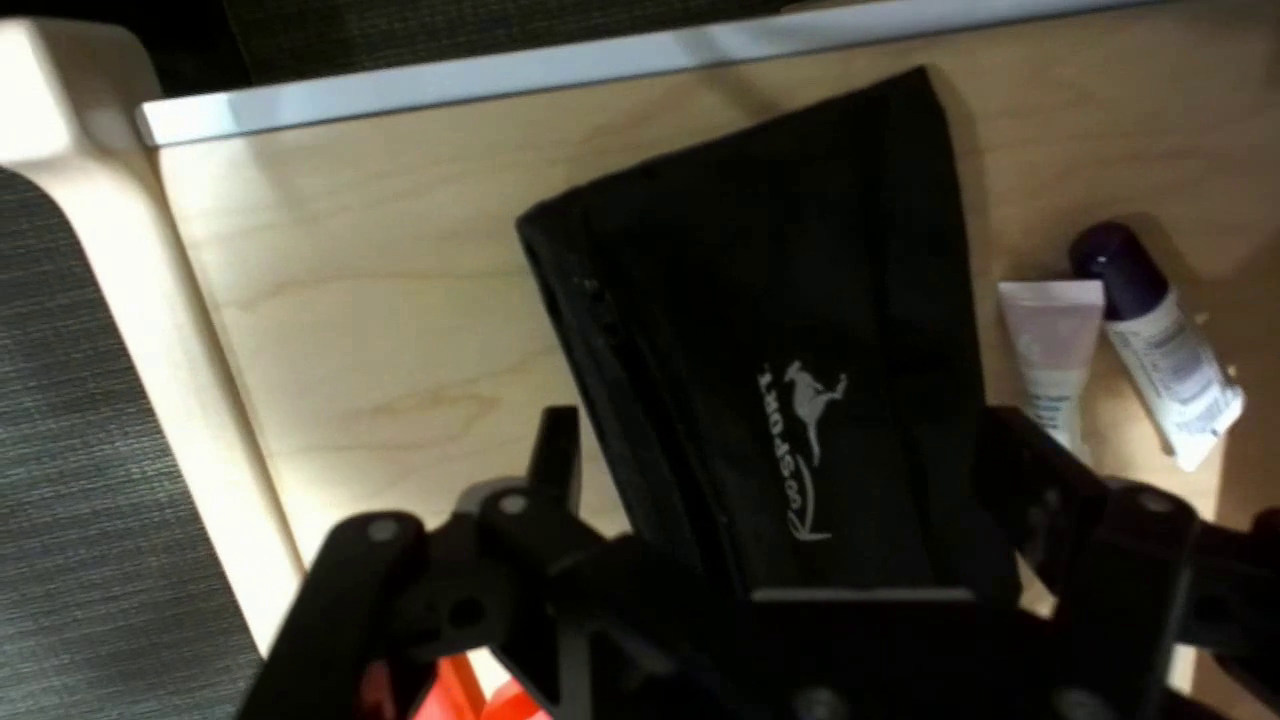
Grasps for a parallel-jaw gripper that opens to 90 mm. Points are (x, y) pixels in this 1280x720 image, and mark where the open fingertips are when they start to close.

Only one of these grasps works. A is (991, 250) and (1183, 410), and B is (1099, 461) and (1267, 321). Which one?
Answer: B

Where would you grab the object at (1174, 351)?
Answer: [[1002, 436], [1214, 292]]

